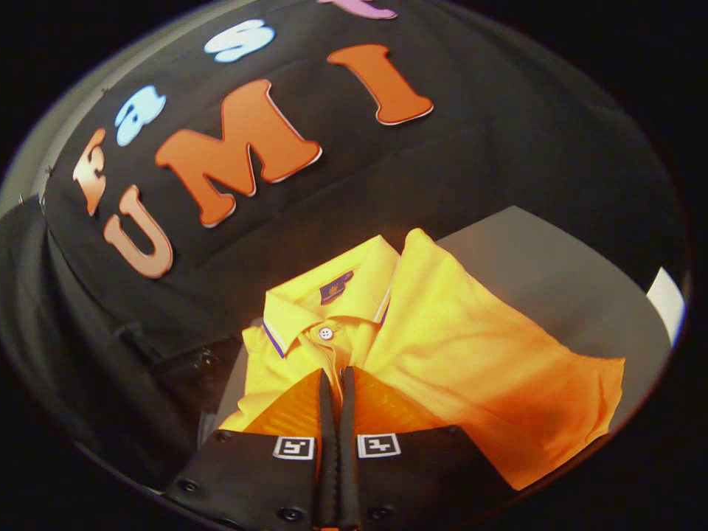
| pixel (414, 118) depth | 50 cm |
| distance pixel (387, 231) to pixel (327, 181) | 22 cm |
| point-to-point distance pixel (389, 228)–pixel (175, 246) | 65 cm |
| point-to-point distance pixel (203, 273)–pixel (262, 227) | 29 cm |
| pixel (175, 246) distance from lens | 61 cm |
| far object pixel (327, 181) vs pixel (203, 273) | pixel (203, 273) |
